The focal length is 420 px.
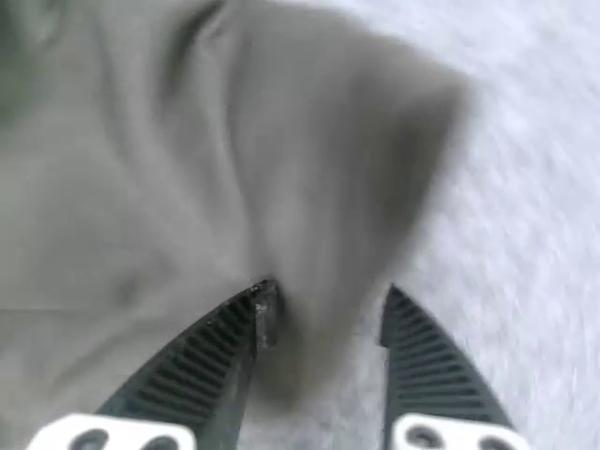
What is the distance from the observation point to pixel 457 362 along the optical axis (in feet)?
0.303

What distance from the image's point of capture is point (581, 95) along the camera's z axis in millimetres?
222

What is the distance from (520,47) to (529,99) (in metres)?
0.026

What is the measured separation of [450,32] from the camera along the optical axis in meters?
0.185

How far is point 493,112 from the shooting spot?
20.4 centimetres

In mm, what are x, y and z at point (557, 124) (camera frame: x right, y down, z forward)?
(129, -53, 220)

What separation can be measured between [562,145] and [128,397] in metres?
0.233

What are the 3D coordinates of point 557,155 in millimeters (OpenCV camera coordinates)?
(131, -37, 225)

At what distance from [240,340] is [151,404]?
0.090 ft

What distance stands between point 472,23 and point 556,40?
5.3 centimetres

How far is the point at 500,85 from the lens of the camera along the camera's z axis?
0.662 ft

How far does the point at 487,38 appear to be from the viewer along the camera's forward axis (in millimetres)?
193

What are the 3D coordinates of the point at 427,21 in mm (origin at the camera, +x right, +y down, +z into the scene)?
(50, -86, 179)

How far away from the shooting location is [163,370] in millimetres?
89

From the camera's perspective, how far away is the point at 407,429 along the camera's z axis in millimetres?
71

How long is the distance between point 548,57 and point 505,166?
56 mm

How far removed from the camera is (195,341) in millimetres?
99
